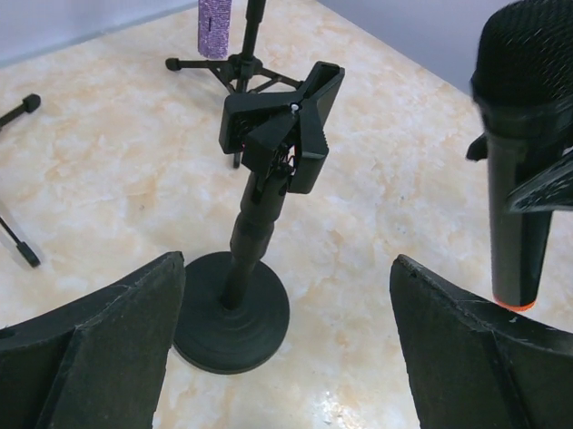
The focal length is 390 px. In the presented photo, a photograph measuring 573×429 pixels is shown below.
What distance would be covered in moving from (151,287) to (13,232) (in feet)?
0.949

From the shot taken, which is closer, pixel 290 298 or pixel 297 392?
pixel 297 392

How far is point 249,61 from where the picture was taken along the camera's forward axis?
0.459 metres

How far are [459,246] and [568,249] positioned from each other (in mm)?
166

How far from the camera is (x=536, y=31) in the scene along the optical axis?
16.1 centimetres

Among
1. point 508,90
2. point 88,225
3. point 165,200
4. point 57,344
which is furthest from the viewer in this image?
point 165,200

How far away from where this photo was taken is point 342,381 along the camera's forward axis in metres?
0.338

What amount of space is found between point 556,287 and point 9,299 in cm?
56.3

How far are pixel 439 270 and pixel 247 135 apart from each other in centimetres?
34.0

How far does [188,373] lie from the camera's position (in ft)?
1.028

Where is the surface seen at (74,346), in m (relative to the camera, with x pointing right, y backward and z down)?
(-0.040, -0.074, 0.025)

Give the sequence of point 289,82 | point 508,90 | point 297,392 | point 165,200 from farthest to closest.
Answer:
point 289,82 → point 165,200 → point 297,392 → point 508,90

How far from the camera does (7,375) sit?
5.6cm

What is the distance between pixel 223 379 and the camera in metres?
0.317

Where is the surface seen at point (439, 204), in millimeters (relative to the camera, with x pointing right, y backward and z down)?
(195, -498, -13)

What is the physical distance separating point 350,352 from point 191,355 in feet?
0.465

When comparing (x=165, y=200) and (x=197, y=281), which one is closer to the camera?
(x=197, y=281)

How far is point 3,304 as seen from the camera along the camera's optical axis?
310 mm

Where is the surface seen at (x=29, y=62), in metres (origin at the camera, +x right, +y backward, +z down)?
(-0.316, -0.475, -0.188)

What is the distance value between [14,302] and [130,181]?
15.3cm

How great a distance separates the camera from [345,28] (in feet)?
2.352

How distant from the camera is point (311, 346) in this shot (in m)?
0.351

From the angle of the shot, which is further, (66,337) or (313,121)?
(313,121)
